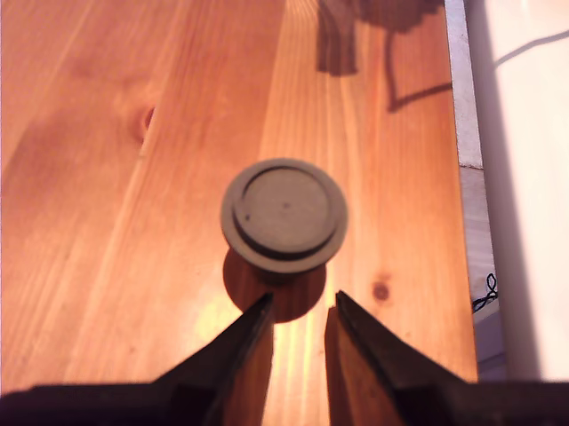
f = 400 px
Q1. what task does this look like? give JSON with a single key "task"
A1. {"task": "reaching for the grey-brown object on the wooden surface"}

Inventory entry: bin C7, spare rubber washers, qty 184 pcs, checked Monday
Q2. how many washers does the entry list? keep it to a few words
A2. 184 pcs

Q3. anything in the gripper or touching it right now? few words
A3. nothing, fingers look empty

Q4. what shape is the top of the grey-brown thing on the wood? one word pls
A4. Round

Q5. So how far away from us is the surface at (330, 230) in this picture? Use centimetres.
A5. 10 cm

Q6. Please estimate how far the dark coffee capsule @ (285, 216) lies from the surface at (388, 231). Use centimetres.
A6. 7 cm

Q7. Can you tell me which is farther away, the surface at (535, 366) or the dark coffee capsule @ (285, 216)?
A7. the surface at (535, 366)

